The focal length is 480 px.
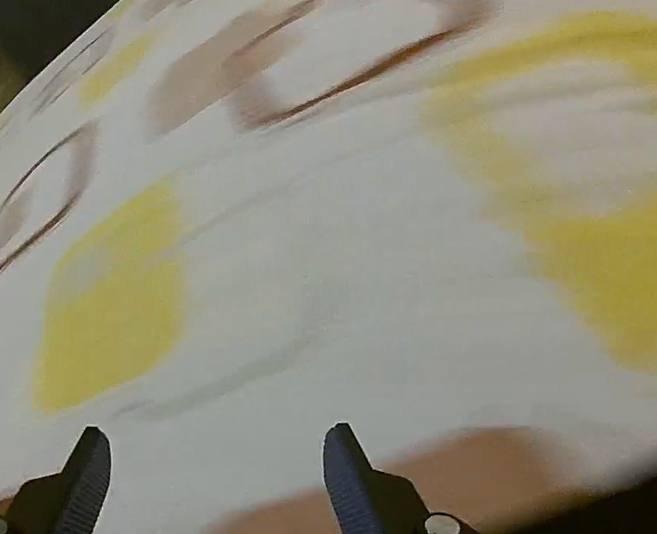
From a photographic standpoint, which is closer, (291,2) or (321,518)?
(321,518)

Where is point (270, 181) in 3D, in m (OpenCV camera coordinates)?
(-0.040, -0.062, 0.340)

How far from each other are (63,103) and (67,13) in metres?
2.122

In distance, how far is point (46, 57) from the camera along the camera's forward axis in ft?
7.875

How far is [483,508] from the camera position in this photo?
177 millimetres

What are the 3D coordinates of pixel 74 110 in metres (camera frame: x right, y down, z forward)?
(-0.420, -0.283, 0.713)

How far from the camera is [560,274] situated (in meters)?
0.215

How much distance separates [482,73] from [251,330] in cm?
23.3

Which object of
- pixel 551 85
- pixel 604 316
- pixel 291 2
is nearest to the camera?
pixel 604 316

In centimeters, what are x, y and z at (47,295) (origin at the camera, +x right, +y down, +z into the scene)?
(-27.5, 2.5, 41.7)

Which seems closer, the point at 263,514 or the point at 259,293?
the point at 263,514

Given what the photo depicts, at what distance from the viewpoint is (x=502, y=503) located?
6.86 inches

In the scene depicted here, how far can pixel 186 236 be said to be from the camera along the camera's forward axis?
0.354 m

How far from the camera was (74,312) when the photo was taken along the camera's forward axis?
14.89 inches

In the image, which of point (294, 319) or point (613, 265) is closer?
point (613, 265)

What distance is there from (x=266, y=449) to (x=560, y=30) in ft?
1.122

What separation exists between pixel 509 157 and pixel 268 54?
0.289 metres

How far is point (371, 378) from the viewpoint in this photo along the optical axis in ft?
0.770

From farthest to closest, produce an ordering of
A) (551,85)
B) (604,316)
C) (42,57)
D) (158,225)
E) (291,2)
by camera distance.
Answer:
(42,57) > (291,2) > (158,225) > (551,85) > (604,316)

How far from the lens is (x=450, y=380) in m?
0.215

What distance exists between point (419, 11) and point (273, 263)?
10.31 inches

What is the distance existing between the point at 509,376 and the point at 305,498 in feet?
0.367

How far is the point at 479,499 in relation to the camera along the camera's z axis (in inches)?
7.09
